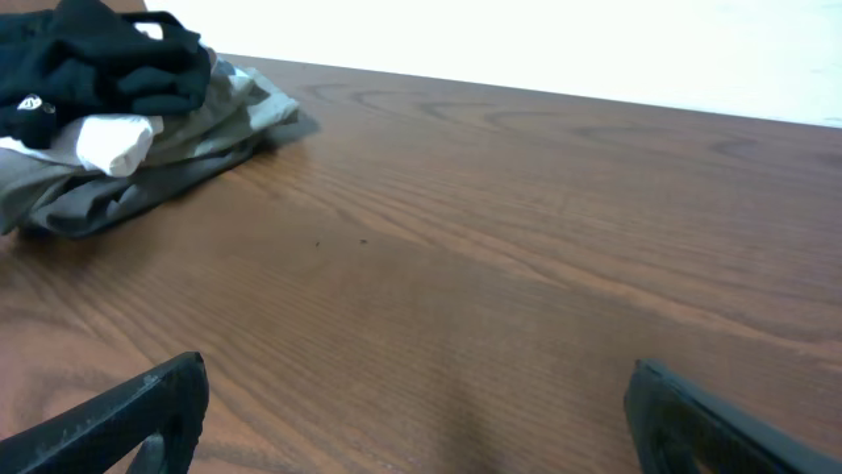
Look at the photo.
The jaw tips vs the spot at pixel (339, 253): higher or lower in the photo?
Lower.

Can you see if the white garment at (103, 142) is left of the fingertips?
Yes.

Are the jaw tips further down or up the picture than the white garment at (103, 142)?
Down.

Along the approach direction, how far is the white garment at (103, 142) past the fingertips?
Approx. 28.2 cm.

